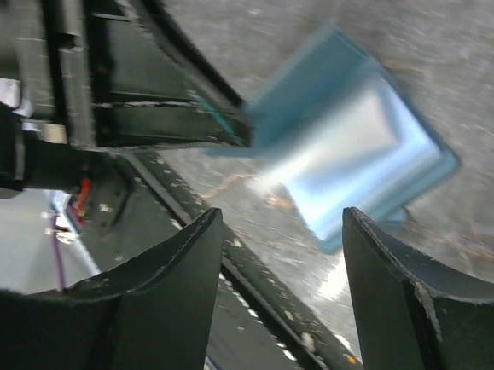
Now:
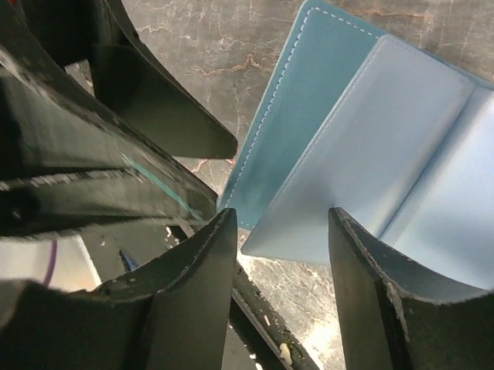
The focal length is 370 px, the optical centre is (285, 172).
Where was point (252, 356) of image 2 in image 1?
[281, 345]
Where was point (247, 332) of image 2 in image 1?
[272, 325]
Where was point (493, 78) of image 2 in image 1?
[472, 113]
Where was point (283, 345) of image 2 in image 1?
[305, 335]
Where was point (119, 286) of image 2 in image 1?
on the gripper
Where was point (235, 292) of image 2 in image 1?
[257, 293]
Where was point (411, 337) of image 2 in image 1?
on the gripper
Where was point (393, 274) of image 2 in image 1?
on the gripper
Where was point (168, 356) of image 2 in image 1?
on the gripper
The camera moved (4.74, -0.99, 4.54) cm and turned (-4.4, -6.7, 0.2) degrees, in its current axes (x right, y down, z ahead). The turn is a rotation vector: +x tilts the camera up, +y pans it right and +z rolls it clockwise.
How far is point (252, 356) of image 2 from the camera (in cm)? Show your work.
In image 1: (281, 345)
Lens distortion: small
Corrected for the turn = (281, 345) rotated by (4.4, 6.7, -0.2) degrees = (324, 312)
Disparity in x = 324 - 252 = 72 px
Pixels from centre = 324 - 285 = 39 px
Depth = (focal length × move right - pixels from centre × move ahead) / disparity = (370 × 4.74 - 39 × 4.54) / 72 = (1753.8 - 177.06) / 72 = 1576.74 / 72 = 21.9 cm
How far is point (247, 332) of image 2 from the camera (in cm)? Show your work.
In image 1: (272, 325)
Lens distortion: small
Corrected for the turn = (272, 325) rotated by (4.4, 6.7, -0.2) degrees = (316, 293)
Disparity in x = 316 - 247 = 69 px
Pixels from centre = 316 - 285 = 31 px
Depth = (focal length × move right - pixels from centre × move ahead) / disparity = (370 × 4.74 - 31 × 4.54) / 69 = (1753.8 - 140.74) / 69 = 1613.06 / 69 = 23.4 cm
